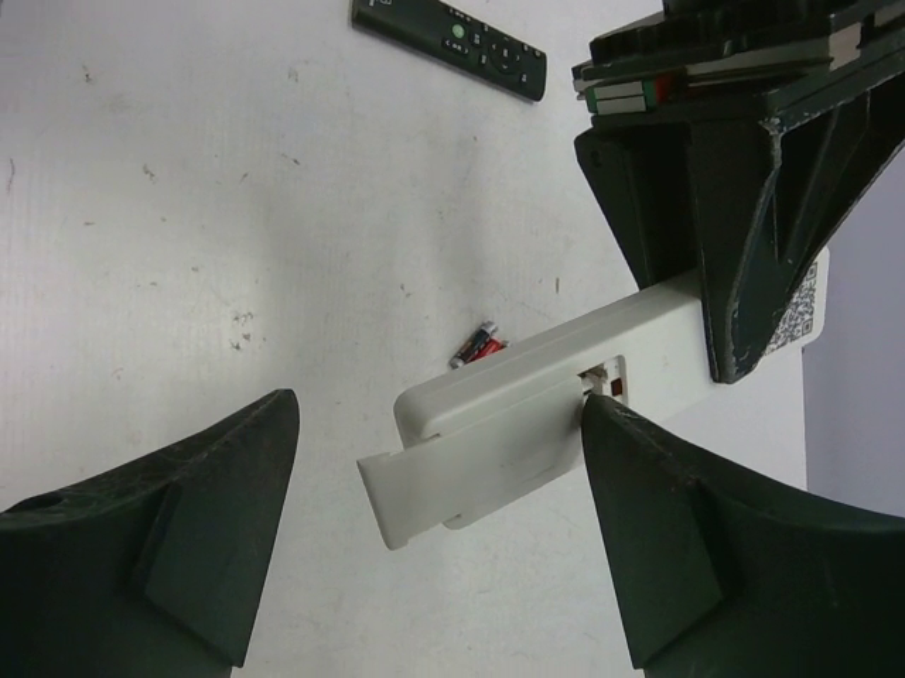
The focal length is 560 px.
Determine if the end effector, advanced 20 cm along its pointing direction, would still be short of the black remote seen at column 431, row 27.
yes
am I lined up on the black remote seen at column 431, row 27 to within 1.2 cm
no
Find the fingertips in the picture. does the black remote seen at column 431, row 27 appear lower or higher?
higher
